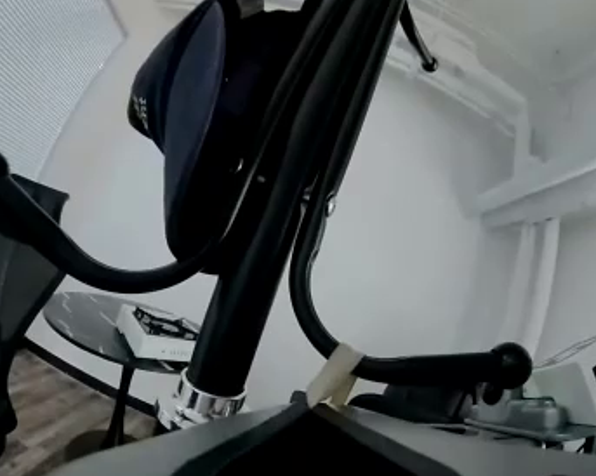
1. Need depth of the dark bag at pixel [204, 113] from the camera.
9.2 cm.
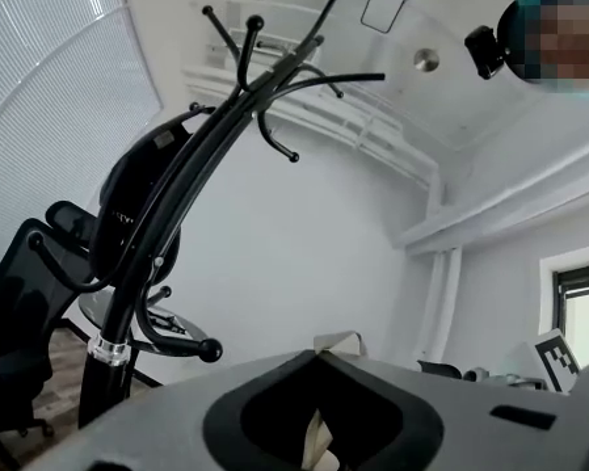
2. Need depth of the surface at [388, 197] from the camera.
195.4 cm.
